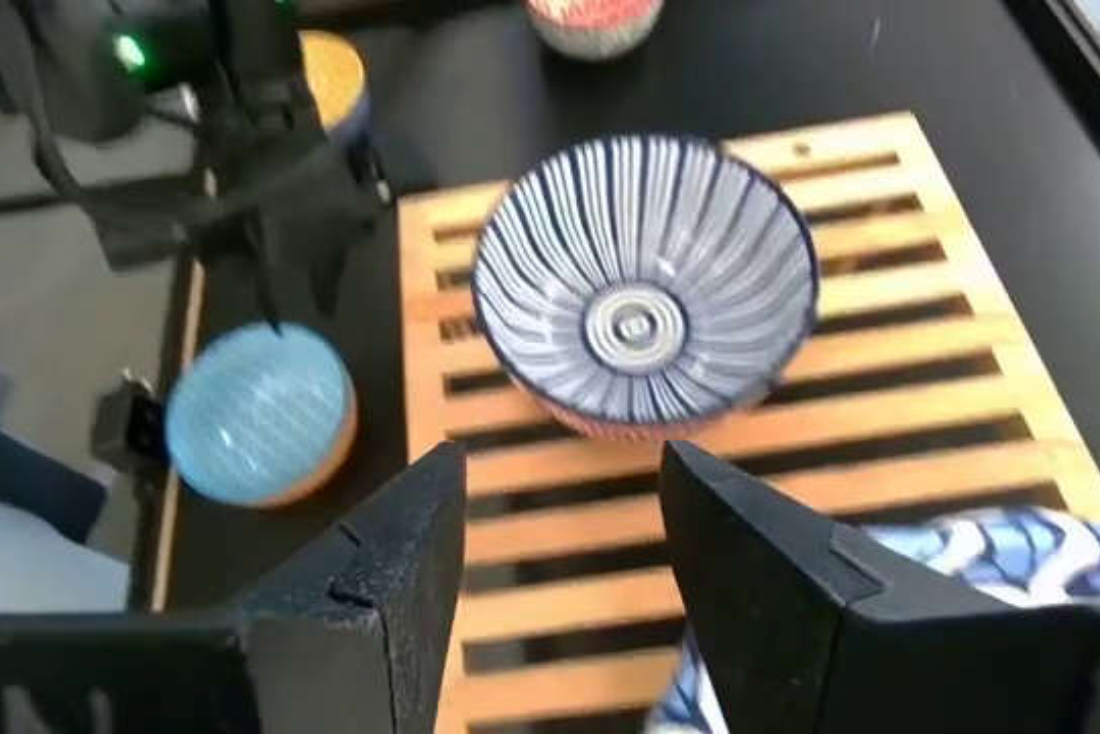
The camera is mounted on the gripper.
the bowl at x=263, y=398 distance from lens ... 17.4 in
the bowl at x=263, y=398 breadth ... 4.8 in
